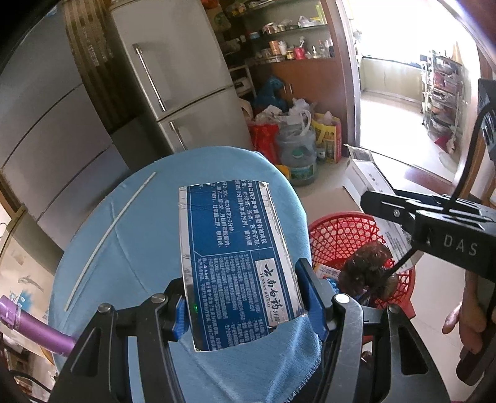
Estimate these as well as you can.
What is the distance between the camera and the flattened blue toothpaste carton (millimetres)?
90

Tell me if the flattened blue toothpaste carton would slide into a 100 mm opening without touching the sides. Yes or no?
yes

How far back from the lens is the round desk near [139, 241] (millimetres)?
387

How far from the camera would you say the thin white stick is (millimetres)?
443

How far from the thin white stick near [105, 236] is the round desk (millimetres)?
179

